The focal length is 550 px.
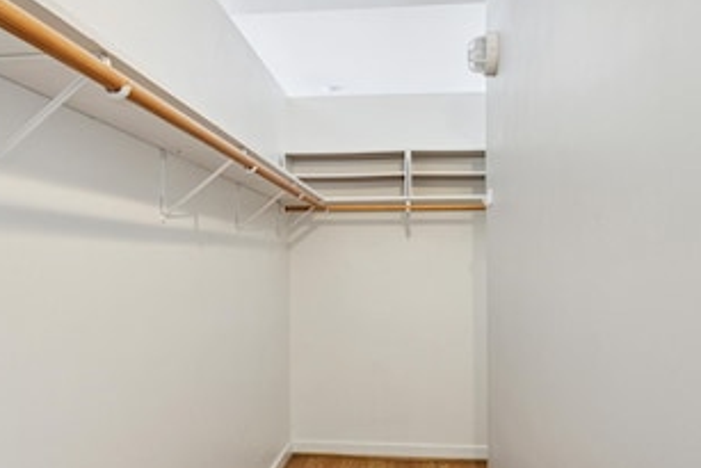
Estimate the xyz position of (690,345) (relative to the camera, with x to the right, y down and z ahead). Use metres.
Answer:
(0.44, 0.15, 0.72)

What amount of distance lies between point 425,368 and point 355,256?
802 millimetres

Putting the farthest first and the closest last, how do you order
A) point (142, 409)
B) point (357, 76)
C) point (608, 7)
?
1. point (357, 76)
2. point (142, 409)
3. point (608, 7)

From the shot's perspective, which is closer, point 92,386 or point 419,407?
point 92,386

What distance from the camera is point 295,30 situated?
131 inches

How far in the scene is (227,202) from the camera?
88.6 inches

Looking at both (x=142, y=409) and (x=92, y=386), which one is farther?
(x=142, y=409)

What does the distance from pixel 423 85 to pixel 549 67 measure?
3051 millimetres

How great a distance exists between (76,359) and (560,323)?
112 cm

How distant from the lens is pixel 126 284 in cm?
139

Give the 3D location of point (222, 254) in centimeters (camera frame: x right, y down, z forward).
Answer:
(-51, 9, 217)

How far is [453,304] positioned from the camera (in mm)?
3245

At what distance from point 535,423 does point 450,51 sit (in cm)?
272

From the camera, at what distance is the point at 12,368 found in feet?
3.17

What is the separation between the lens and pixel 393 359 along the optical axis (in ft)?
10.8

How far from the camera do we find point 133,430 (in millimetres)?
1384

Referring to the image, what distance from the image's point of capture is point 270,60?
381 centimetres

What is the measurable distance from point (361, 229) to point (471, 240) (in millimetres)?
653

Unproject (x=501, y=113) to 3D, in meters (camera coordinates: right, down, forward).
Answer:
(0.60, -0.47, 2.24)

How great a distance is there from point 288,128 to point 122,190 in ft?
6.41

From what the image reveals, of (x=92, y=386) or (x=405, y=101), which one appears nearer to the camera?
(x=92, y=386)

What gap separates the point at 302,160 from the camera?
3.36 m

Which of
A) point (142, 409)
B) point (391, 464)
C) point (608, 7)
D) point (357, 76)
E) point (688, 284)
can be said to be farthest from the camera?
point (357, 76)
